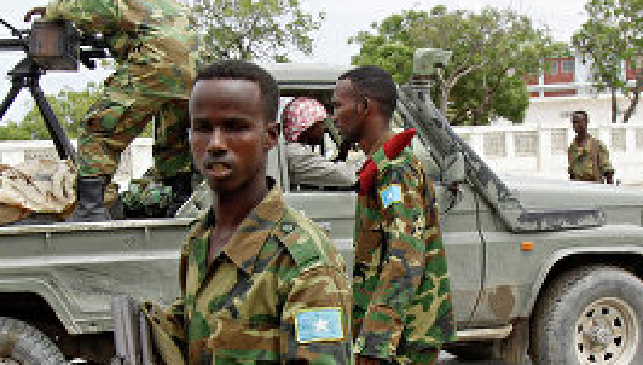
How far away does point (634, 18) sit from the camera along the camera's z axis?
43.8 meters

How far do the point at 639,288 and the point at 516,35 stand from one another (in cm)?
4240

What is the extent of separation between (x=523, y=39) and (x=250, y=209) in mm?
46766

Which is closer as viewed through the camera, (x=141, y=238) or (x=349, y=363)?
(x=349, y=363)

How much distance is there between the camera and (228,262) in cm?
208

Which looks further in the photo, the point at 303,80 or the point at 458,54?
the point at 458,54

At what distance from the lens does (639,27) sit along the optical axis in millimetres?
43942

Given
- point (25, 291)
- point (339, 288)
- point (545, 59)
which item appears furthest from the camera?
point (545, 59)

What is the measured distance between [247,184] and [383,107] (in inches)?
67.1

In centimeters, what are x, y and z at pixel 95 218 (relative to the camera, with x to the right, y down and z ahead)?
(-113, 19, 564)

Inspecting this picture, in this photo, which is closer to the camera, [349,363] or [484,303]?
[349,363]

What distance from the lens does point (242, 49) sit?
3812 centimetres

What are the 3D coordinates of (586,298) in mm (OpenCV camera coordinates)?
(1529, 667, 6215)

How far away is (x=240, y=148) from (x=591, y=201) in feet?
15.4

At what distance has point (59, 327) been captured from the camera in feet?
18.8

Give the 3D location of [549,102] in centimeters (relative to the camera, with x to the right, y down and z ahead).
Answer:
(1452, -510, 6935)

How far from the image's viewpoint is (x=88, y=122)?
18.4ft

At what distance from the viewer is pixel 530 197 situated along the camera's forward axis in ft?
20.7

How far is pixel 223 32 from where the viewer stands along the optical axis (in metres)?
38.3

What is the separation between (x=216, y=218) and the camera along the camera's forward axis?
218 centimetres

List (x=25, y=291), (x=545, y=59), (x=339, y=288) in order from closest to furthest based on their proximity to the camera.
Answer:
(x=339, y=288) < (x=25, y=291) < (x=545, y=59)

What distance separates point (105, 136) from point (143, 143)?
17540 mm

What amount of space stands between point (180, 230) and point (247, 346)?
361 cm
